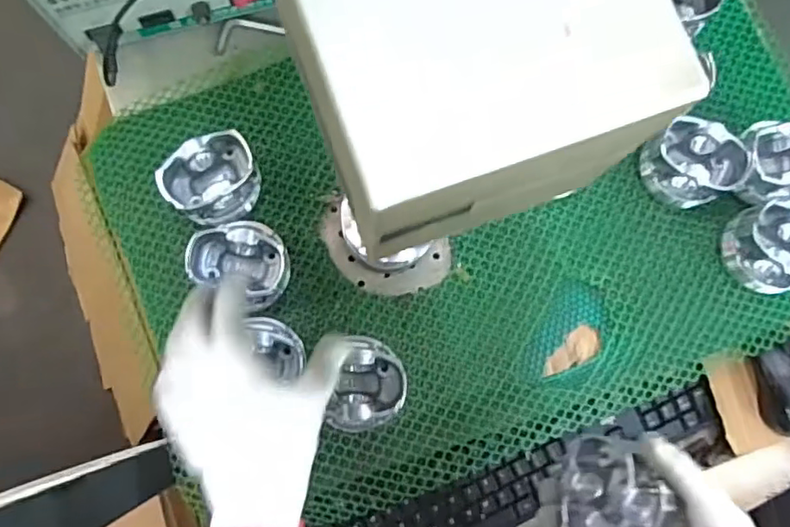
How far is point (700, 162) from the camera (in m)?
0.54
